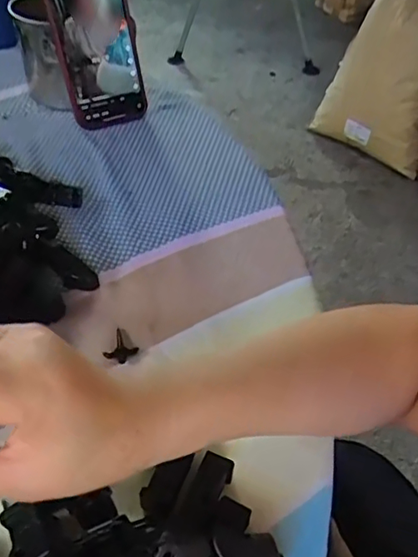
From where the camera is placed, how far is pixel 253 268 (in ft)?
1.476

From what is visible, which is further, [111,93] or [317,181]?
[317,181]

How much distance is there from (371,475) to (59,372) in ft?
1.579

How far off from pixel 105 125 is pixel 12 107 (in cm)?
11.4

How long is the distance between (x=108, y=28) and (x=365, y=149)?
1543 mm

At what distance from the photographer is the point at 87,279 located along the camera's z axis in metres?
0.413

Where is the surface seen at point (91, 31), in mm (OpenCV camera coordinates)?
(-113, -238, 564)

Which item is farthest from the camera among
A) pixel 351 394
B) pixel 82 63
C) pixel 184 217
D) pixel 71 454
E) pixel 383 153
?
pixel 383 153

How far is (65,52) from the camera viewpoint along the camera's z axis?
0.560 m

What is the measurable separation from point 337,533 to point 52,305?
31.2cm

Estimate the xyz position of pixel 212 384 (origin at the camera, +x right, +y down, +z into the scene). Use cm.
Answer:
(0.2, 5.5, 28.4)

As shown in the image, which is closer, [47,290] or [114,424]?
[114,424]

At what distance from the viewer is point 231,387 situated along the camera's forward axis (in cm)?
28.8

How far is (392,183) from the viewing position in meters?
1.970

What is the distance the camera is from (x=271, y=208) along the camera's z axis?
501mm

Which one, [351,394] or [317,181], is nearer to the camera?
[351,394]

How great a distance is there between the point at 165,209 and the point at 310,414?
25.1 centimetres

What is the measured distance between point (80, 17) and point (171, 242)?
25.3 cm

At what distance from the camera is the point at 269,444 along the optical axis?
1.067 ft

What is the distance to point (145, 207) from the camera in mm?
498

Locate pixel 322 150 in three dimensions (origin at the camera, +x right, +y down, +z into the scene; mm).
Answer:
(431, -479, 2146)

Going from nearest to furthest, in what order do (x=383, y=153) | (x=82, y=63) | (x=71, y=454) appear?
(x=71, y=454) → (x=82, y=63) → (x=383, y=153)

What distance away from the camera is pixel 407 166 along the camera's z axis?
6.441ft
